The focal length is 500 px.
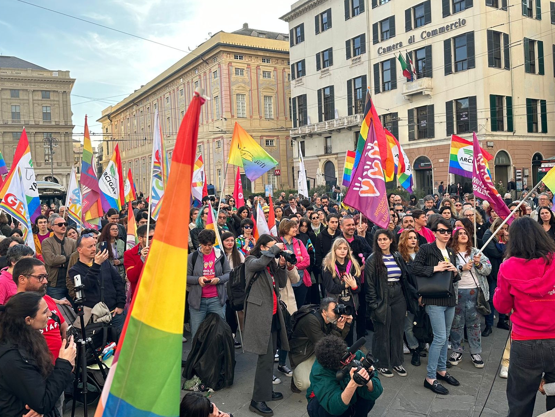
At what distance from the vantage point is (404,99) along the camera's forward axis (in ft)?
104

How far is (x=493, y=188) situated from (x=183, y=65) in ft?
153

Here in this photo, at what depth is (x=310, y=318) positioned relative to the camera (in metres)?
5.02

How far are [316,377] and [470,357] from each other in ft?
11.2

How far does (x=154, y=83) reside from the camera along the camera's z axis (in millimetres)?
59817

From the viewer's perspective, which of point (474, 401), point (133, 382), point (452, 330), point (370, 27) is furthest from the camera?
point (370, 27)

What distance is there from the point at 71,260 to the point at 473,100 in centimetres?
2662

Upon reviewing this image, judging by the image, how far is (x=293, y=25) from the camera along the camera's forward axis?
41.2m

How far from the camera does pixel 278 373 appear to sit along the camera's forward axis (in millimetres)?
6066

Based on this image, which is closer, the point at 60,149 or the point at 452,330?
the point at 452,330

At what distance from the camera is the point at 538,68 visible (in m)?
29.7

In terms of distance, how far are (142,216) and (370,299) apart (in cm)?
597

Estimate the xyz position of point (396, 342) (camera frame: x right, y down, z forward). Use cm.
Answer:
(140, 158, 589)

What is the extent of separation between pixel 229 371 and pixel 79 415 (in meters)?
1.62

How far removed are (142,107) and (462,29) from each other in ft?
153

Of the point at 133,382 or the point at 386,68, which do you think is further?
the point at 386,68

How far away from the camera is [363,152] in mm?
7285

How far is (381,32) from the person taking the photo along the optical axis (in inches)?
1308

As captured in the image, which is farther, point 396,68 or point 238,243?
point 396,68

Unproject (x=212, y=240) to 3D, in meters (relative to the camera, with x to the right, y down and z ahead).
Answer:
(-0.78, 0.38, 5.92)

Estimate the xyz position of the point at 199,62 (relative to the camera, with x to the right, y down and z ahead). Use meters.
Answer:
(-7.56, -14.09, 48.28)

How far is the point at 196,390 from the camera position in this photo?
550cm

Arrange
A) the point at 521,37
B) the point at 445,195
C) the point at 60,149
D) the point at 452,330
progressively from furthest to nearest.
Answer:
the point at 60,149 → the point at 521,37 → the point at 445,195 → the point at 452,330
